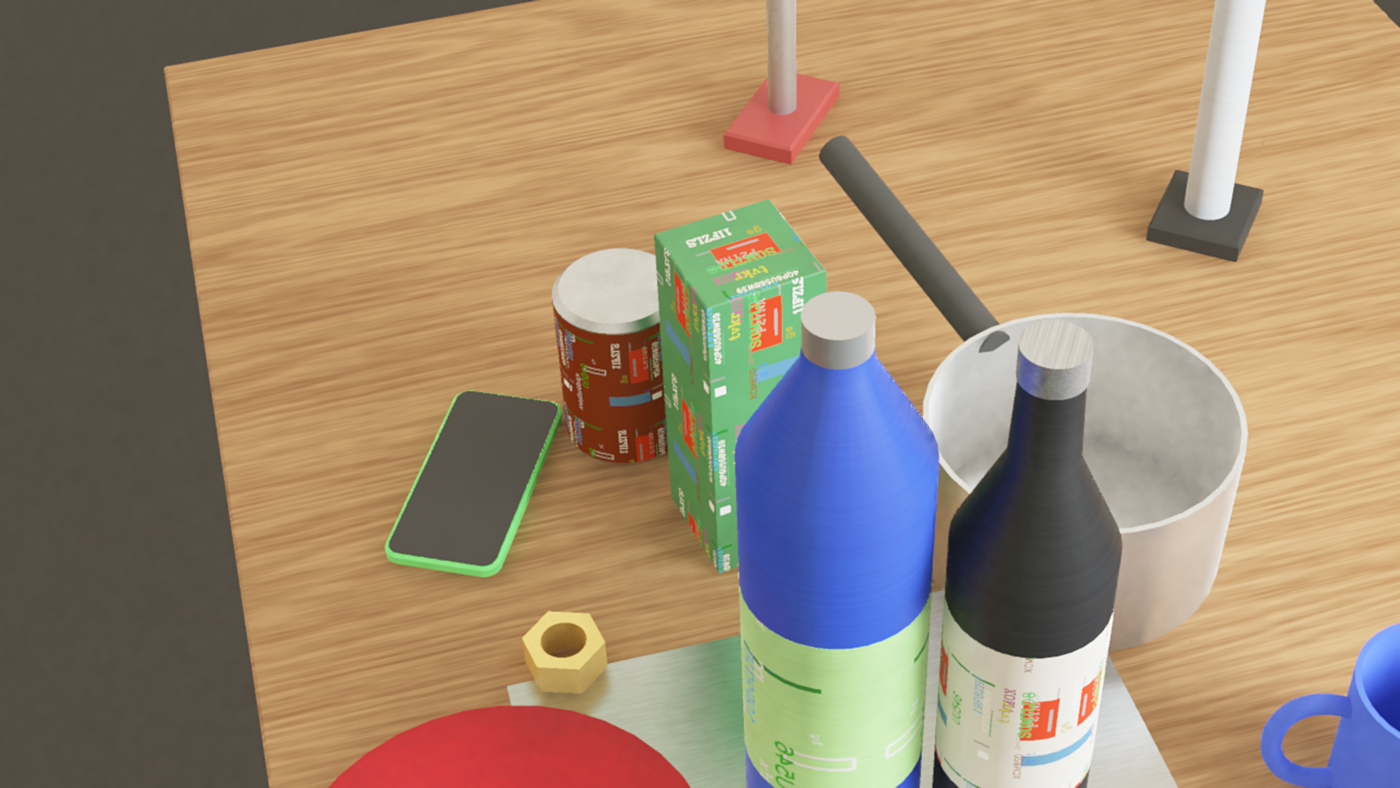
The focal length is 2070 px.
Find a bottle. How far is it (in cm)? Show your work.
Position in the image: (835, 564)
Edge pixels: (738, 540), (934, 540)
Apparent size = 934 − 738 = 196 px
Actual size ≈ 8.5 cm
Distance from the camera = focal length × actual size / apparent size = 2070 × 8.5 / 196 = 89.8 cm
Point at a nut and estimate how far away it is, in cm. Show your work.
Position in the image: (562, 636)
Edge pixels: (560, 612), (568, 692)
Apparent size = √((568 − 560)² + (692 − 612)²) = 80 px
Actual size ≈ 4.4 cm
Distance from the camera = focal length × actual size / apparent size = 2070 × 4.4 / 80 = 113.8 cm
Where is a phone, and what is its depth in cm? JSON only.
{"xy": [475, 484], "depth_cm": 120.2}
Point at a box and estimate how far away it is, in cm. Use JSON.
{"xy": [725, 349], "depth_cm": 104.5}
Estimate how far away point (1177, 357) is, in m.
1.144
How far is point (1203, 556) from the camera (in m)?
1.085
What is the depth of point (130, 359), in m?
2.511
